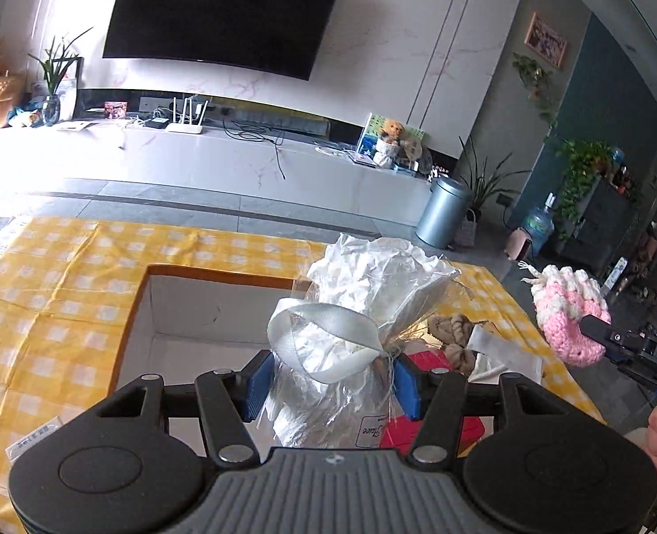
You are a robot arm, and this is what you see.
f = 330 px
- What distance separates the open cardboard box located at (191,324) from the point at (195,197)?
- 1.32 m
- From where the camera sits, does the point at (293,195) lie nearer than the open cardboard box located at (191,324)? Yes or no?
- no
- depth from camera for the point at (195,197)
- 1.53 m
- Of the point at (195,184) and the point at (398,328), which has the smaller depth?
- the point at (398,328)
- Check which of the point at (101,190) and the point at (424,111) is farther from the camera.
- the point at (424,111)
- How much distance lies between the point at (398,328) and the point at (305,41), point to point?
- 1.73 m
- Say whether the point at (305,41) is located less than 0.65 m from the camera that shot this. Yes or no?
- no
